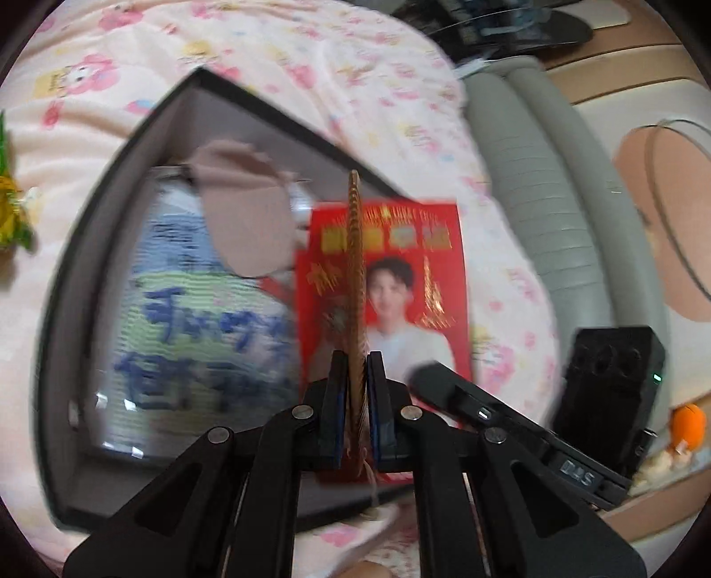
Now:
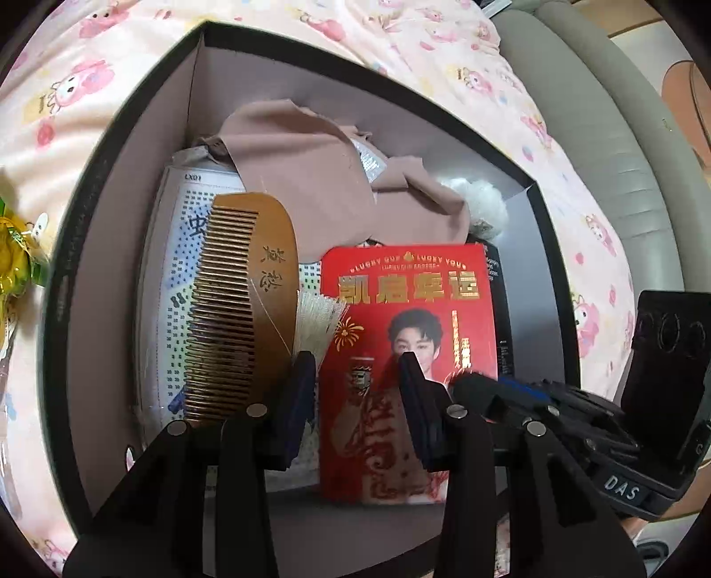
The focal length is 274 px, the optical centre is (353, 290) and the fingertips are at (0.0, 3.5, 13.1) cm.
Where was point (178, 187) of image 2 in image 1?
[150, 196]
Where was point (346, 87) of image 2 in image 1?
[294, 142]
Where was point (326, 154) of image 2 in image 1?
[267, 194]
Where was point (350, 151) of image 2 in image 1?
[285, 195]
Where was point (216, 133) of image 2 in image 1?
[188, 157]
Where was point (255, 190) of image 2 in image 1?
[208, 212]
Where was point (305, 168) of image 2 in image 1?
[248, 203]
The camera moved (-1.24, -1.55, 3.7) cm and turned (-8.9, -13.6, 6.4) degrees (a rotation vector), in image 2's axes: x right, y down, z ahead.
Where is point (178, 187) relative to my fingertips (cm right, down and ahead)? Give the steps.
Same point in image 1: (150, 196)
Lens distortion: too large to triangulate
Depth ≈ 11.3 cm
Right of the camera ≈ -9.0 cm
Down from the camera ≈ -5.3 cm
Offset = (right, down, depth) - fingertips = (-9.0, -5.3, 11.3) - (0.0, 3.5, 13.1) = (-9.0, -8.8, -1.8) cm
Between the fingers? no
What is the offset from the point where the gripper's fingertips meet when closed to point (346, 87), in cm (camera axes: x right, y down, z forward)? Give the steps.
Same point in image 1: (294, 142)
Lens distortion: too large to triangulate
Depth ≈ 12.5 cm
Right of the camera ≈ -0.4 cm
Down from the camera ≈ -11.5 cm
Offset = (right, down, depth) - fingertips = (-0.4, -11.5, 12.5) - (0.0, 3.5, 13.1) = (-0.4, -15.0, -0.6) cm
Between the fingers? no
